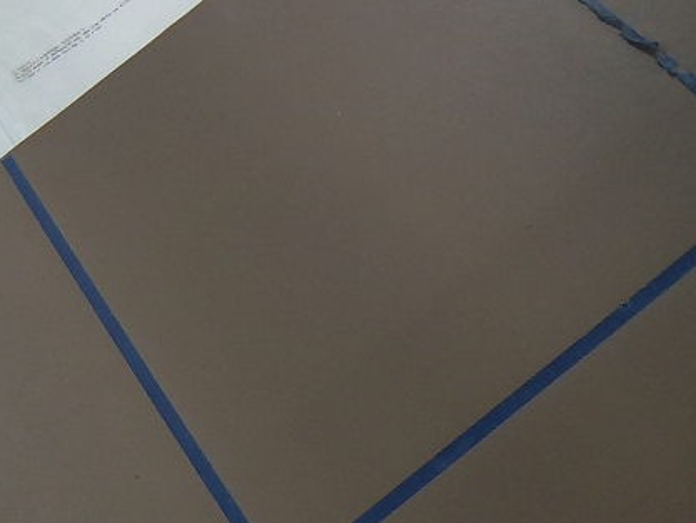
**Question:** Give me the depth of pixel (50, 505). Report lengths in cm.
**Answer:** 49.4 centimeters

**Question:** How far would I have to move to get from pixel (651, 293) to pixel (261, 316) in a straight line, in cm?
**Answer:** 24.4 centimeters

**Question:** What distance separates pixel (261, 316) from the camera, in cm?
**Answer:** 51.6 centimeters

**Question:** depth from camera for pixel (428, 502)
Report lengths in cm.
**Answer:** 45.4 centimeters

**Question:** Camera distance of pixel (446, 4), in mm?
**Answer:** 581 millimeters

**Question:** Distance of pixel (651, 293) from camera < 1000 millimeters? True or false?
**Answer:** true

